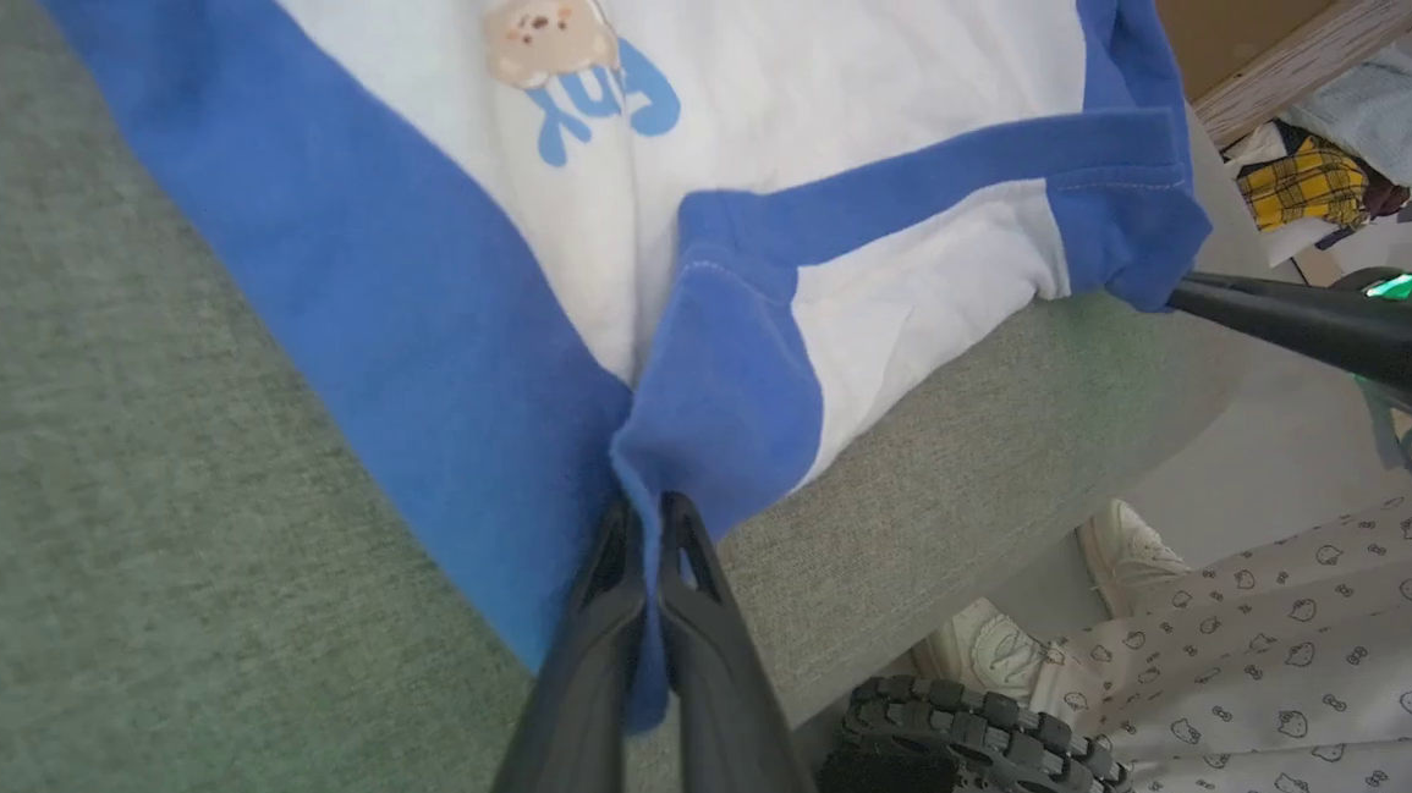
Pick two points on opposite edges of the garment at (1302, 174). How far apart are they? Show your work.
Real span ≈ 11.1 cm
Edges: (1301, 143), (1305, 217)
Apparent span = √((1305 − 1301)² + (217 − 143)²) = 74 px
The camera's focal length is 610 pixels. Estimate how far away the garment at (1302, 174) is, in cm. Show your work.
Depth = focal length × real span ÷ apparent span = 610 × 11.1 ÷ 74 = 91.5 cm
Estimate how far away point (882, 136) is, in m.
0.188
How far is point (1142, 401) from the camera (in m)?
0.256
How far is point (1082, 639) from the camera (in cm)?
57.6
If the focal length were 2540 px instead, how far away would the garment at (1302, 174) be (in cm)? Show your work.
Depth = focal length × real span ÷ apparent span = 2540 × 11.1 ÷ 74 = 381.0 cm
